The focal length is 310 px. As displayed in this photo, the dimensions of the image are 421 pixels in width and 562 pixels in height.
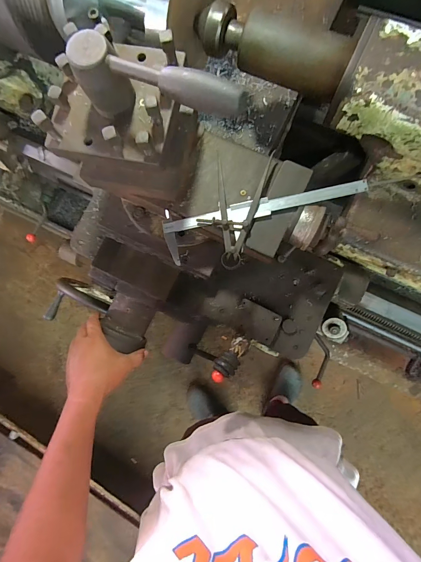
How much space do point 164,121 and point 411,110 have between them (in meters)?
0.27

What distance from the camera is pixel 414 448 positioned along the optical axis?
4.361ft

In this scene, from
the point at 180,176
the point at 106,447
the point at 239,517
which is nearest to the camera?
the point at 239,517

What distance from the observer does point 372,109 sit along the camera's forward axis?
1.191 feet

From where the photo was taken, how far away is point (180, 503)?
1.229 ft

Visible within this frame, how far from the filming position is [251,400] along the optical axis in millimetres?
1412

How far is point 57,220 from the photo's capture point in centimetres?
109.9

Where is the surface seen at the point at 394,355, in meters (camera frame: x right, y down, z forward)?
(0.828, 0.336, 1.403)

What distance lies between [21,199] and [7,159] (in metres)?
0.27

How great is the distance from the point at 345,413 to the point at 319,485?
1.15 metres

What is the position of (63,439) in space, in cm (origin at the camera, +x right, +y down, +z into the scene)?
(-20.0, 21.5, 42.6)

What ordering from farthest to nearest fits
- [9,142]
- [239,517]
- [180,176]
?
[9,142] → [180,176] → [239,517]

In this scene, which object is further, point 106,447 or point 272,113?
point 106,447

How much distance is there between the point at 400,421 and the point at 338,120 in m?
1.39

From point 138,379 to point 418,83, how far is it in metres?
1.57

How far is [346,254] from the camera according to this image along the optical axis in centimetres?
54.7

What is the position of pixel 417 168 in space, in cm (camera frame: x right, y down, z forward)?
(29.2, -15.8, 44.1)

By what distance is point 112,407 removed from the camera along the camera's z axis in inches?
62.08

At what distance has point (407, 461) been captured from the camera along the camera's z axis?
1.33 meters

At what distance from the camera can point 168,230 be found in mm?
451

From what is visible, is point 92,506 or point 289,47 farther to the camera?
point 92,506

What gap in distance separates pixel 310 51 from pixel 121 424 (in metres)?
1.65
